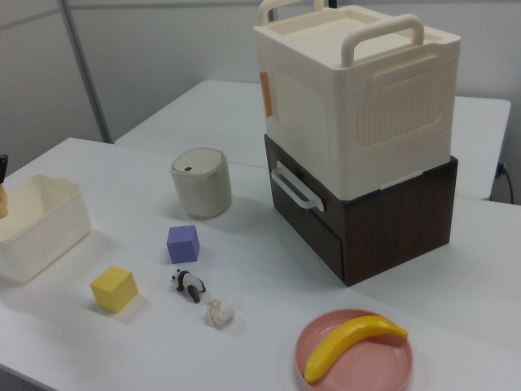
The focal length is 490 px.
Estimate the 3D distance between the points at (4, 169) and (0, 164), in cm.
1.4
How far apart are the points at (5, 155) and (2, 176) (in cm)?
4.4
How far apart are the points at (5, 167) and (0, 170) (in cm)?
1.2
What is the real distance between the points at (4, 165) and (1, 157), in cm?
1.8
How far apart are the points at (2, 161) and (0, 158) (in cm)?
1.0
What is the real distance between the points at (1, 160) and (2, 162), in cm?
0.8
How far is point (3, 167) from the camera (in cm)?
106.0
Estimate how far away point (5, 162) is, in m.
1.057
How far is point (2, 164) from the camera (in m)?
1.056
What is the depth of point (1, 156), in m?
1.058
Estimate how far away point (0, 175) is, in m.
1.064
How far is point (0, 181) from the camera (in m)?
1.067
